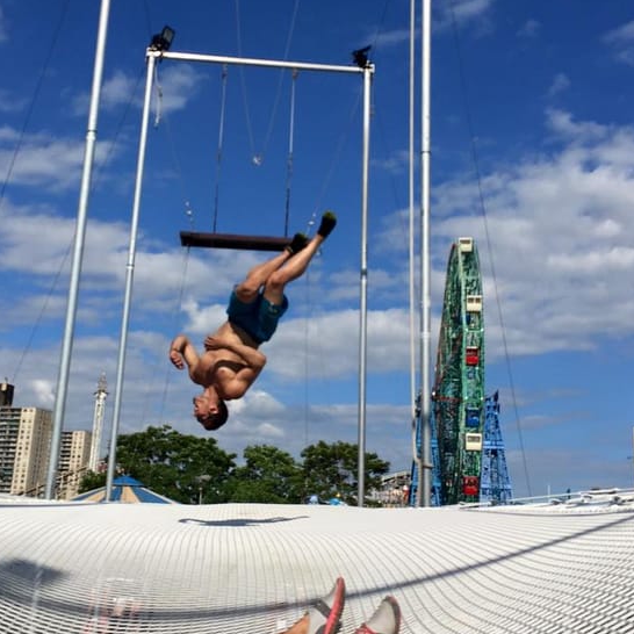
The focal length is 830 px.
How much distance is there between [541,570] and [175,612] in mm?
1171

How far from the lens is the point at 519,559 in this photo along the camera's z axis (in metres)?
2.79

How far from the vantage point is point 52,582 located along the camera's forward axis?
291cm

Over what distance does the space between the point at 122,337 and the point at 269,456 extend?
16.3 metres

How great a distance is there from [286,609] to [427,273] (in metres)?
4.57

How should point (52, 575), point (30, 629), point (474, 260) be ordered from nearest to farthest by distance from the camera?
point (30, 629), point (52, 575), point (474, 260)

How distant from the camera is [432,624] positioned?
2.40 m

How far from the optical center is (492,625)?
222 cm

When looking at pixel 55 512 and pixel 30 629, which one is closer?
pixel 30 629

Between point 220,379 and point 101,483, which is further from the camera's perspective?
point 101,483

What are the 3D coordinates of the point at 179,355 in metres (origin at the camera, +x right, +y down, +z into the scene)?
(-0.86, 0.24, 5.13)

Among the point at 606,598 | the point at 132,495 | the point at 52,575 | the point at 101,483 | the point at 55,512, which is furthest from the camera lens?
the point at 101,483

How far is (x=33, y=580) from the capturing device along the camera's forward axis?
288 centimetres

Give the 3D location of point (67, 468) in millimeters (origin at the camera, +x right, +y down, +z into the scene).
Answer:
(-23054, 14008, 76363)

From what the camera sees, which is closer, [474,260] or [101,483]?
[474,260]

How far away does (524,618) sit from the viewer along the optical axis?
215cm

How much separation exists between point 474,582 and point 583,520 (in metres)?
0.73

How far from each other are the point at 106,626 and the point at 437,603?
1.01 meters

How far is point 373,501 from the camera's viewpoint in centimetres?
2596

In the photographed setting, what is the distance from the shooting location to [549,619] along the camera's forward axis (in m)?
2.06

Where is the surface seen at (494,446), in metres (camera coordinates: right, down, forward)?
(3.42, 2.50, 16.30)

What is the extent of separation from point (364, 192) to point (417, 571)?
283 inches

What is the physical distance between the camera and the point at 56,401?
6.46m
